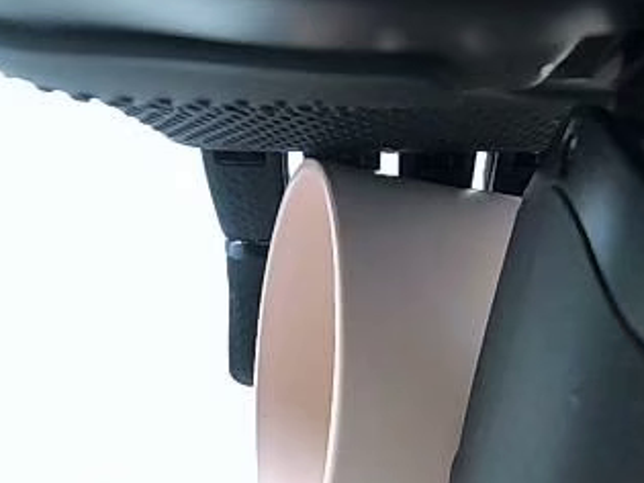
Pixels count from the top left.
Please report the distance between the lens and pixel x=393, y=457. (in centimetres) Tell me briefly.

The estimated depth of pixel x=393, y=457 from the camera is 8.4 cm.

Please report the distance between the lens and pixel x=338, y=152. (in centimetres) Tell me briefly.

The estimated depth of pixel x=338, y=152 from the camera is 10.9 cm.

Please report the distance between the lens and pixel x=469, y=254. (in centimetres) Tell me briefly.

The estimated depth of pixel x=469, y=254 from the camera is 9.3 cm.

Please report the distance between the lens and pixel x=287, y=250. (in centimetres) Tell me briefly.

The estimated depth of pixel x=287, y=250 from the camera is 13.1 cm.

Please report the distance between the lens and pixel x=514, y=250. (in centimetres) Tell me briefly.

The estimated depth of pixel x=514, y=250 from the camera is 6.6 cm.

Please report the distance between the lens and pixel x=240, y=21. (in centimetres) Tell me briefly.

The estimated depth of pixel x=240, y=21 from the camera is 5.2 cm.

